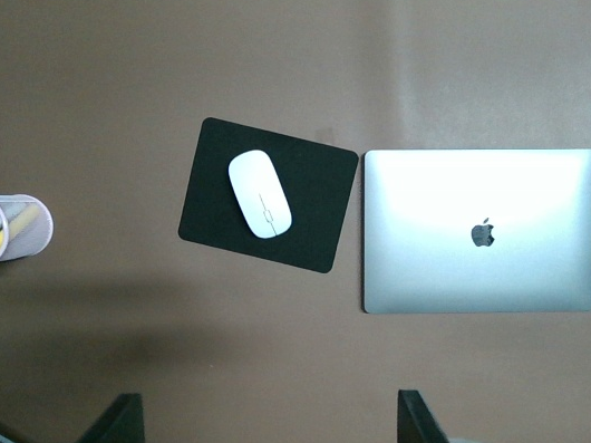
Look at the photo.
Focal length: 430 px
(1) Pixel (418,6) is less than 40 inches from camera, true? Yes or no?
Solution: yes
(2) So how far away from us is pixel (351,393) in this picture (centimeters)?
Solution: Measured from the camera, pixel (351,393) is 56.7 centimeters away.
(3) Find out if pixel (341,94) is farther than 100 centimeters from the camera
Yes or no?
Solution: no
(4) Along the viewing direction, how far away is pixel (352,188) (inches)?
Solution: In this image, the depth of pixel (352,188) is roughly 22.0 inches.
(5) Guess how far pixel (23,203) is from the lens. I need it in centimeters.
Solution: Pixel (23,203) appears at a camera distance of 53.6 centimeters.
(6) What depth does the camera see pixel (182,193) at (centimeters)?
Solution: From where the picture was taken, pixel (182,193) is about 56.2 centimeters away.
